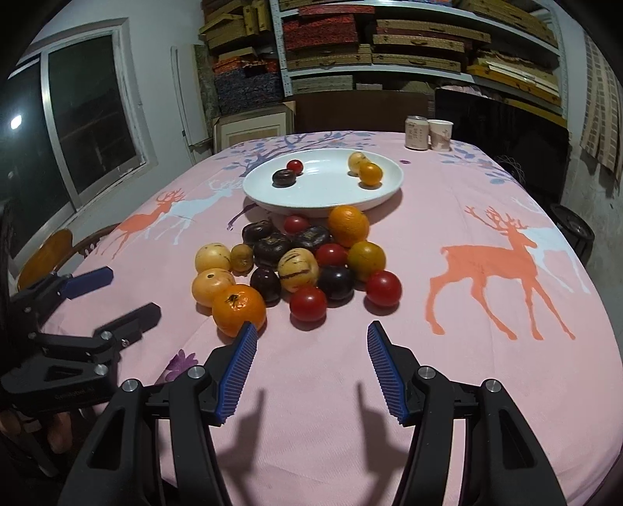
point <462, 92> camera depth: 34 in
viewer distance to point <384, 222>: 12 in
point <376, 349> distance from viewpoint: 4 in
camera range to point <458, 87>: 36 in
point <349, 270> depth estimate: 8 in
